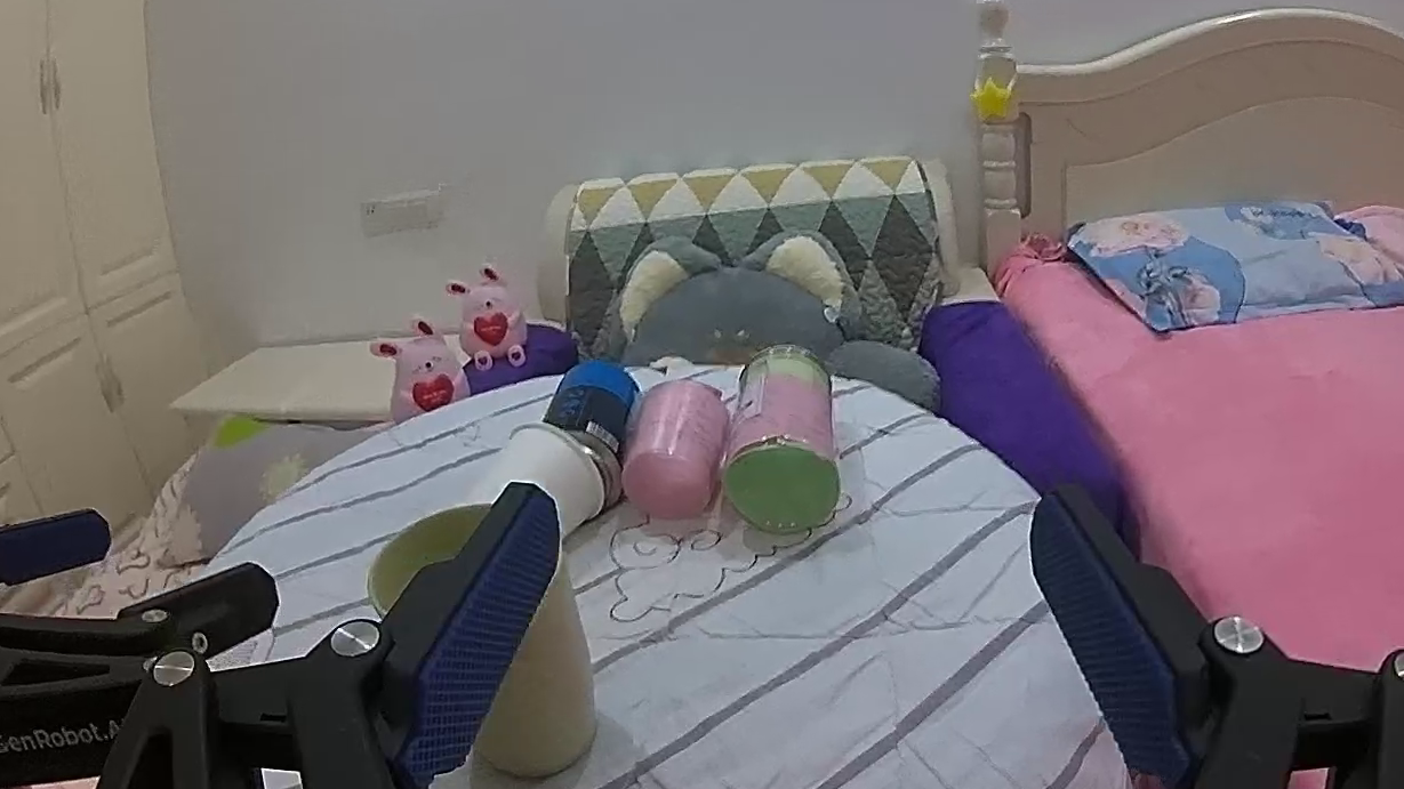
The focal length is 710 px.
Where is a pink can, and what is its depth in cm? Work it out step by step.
Position in the image: (680, 433)
Opposite edges: (659, 520), (690, 381)
Span in the image = sqrt((690 - 659)^2 + (520 - 381)^2) = 142 px
Real span: about 9.0 cm
Distance from the camera = focal length * real span / span in the image = 710 * 9.0 / 142 = 45.0 cm
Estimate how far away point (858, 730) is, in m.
0.253
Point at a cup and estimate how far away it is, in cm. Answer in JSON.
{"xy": [540, 721], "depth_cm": 22.3}
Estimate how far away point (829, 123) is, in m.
1.323
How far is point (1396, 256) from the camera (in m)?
1.017
